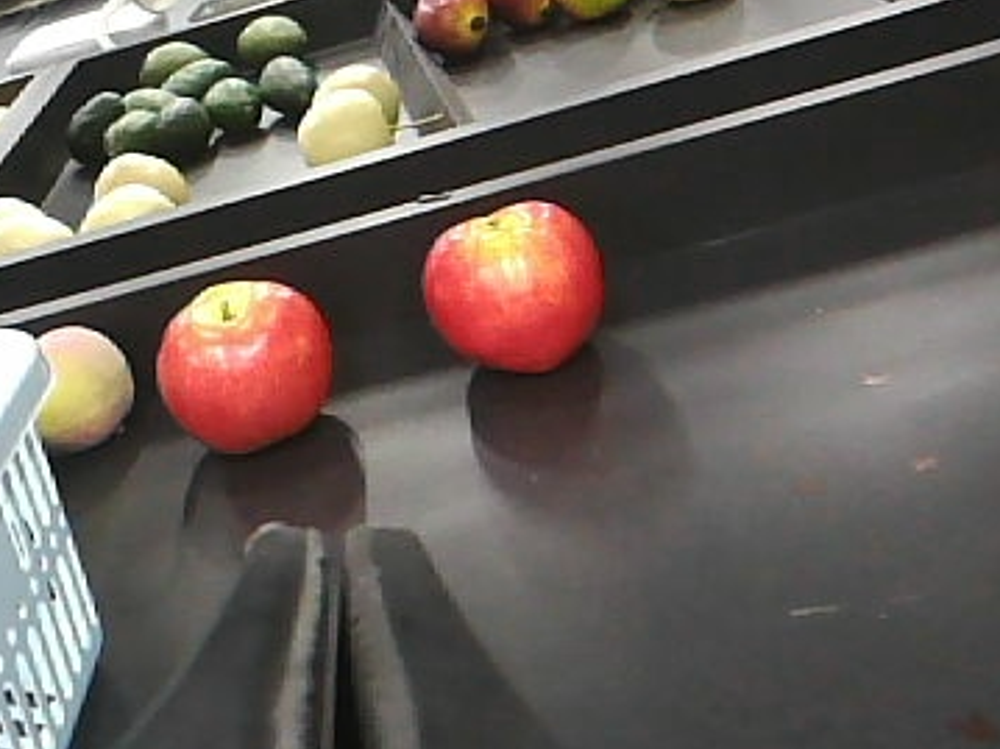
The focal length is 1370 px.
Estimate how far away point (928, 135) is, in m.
0.815
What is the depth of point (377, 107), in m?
1.085
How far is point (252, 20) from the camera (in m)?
1.603
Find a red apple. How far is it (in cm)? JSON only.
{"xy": [513, 274], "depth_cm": 72.0}
